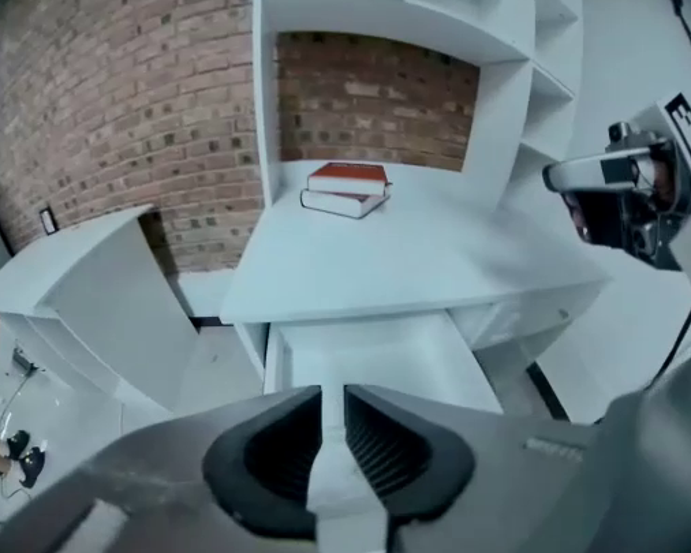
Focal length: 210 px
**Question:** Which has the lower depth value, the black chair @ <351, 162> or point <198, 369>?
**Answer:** I can't find the black chair in this picture.

